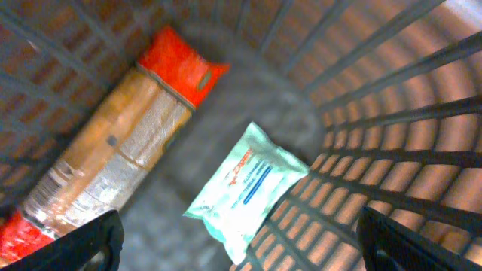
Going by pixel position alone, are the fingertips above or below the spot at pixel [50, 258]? above
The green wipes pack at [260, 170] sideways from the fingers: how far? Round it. 2 centimeters right
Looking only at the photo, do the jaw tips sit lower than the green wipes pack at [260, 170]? yes
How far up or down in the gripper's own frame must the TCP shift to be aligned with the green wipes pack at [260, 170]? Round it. 8 centimeters down
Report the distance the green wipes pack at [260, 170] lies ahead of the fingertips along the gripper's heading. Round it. 16 centimeters
